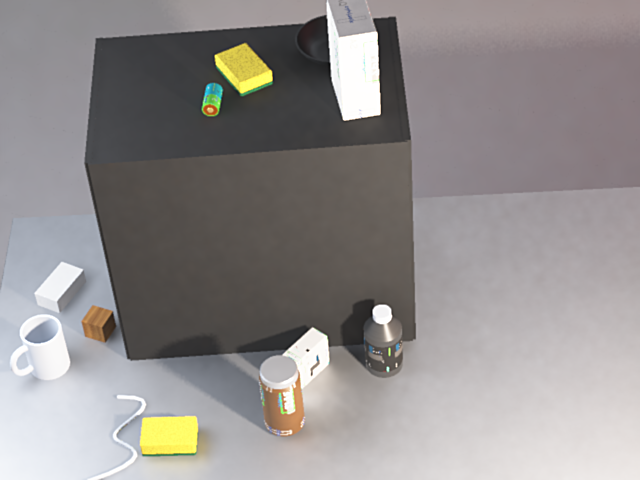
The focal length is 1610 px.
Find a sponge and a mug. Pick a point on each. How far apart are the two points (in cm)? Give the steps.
Sponge: at (169, 436), depth ≈ 261.8 cm
Mug: at (42, 348), depth ≈ 270.4 cm
Difference in the image plane ≈ 26.1 cm
Depth difference = 270.4 − 261.8 = 8.6 cm
Total distance = √(difference in the image plane² + depth difference²) = √(26.1² + 8.6²) = 27.5 cm
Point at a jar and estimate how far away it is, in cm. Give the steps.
Position in the image: (281, 395)
Opposite edges: (262, 397), (301, 393)
Size in pixels = √((301 − 262)² + (397 − 393)²) = 39 px
Real size ≈ 6.4 cm
Depth = focal length × real size / size in pixels = 1610 × 6.4 / 39 = 264.2 cm
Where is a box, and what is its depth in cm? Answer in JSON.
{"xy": [353, 57], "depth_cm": 241.0}
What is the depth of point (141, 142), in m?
2.485
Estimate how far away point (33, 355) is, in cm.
272.0
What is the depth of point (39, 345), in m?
2.698
